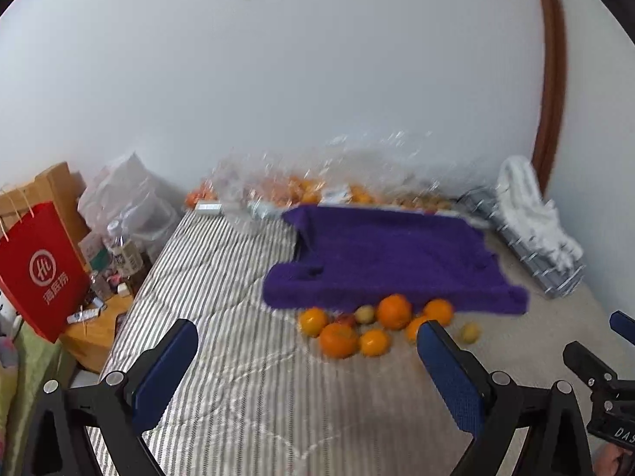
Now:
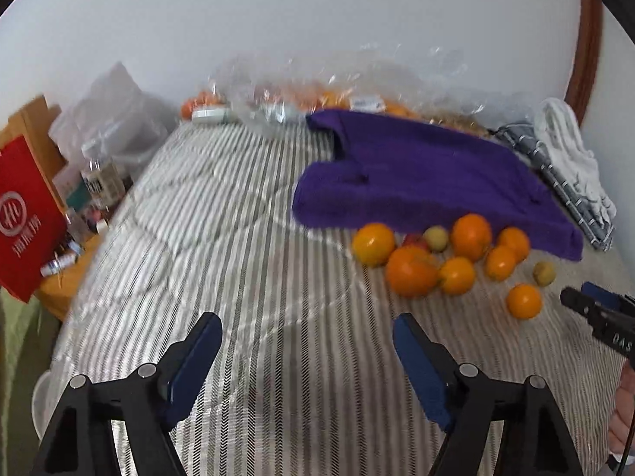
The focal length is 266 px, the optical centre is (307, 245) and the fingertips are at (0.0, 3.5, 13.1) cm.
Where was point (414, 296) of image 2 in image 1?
[341, 356]
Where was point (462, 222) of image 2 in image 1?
[386, 301]
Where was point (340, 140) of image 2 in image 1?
[303, 238]
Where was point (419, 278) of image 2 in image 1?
[339, 345]
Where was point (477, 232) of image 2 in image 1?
[396, 309]
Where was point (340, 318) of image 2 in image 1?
[287, 370]
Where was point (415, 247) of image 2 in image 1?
[339, 323]
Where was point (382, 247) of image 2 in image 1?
[317, 324]
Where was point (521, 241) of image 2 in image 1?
[443, 310]
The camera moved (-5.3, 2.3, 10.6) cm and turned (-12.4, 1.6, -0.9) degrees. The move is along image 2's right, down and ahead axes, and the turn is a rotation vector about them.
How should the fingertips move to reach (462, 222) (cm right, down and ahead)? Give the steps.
Match in image 1: (386, 301)
Lens distortion: too large to triangulate
Estimated depth ≈ 20.0 cm
Right of the camera ≈ 13.4 cm
Down from the camera ≈ -2.1 cm
Offset = (right, down, depth) - fingertips = (13.4, -2.1, 20.0) - (0.0, 3.5, 13.1) = (13.4, -5.6, 6.9) cm
Between the fingers? no
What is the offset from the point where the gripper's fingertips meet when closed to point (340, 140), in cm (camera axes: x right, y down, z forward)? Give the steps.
Match in image 1: (303, 238)
Lens distortion: small
Without the rotation = (303, 238) rotated by (12.4, -1.6, 0.9) degrees = (296, 179)
Parallax in x = 296 - 340 = -44 px
Pixels from centre = 296 - 307 = -11 px
Depth = (focal length * move right - pixels from centre * move ahead) / parallax = (266 * (-5.3) - (-11) * 10.6) / (-44) = (-1409.8 - (-116.6)) / (-44) = -1293.2 / (-44) = 29.4 cm
Right of the camera ≈ 3.9 cm
Down from the camera ≈ -12.3 cm
Offset = (right, down, depth) - fingertips = (3.9, -12.3, 29.4) - (0.0, 3.5, 13.1) = (3.9, -15.8, 16.3) cm
Between the fingers? no
